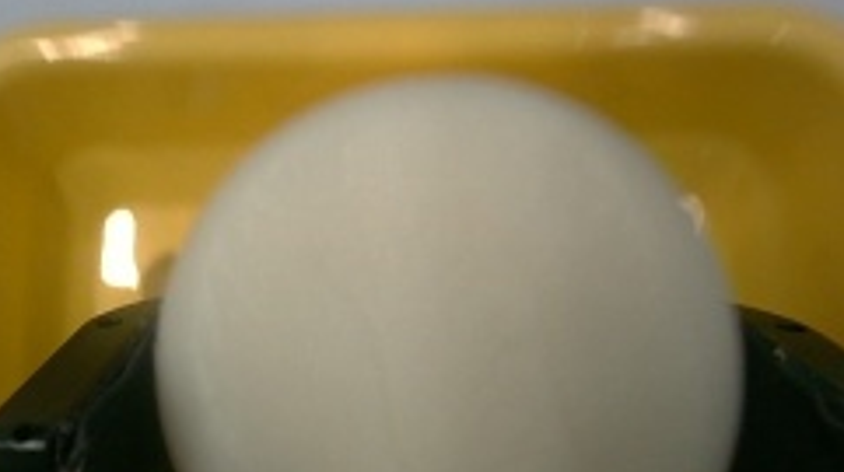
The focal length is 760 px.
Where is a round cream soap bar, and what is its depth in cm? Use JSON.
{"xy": [450, 351], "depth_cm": 7.5}
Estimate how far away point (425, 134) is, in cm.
8.4
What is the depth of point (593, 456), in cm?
6.6
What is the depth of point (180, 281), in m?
0.07
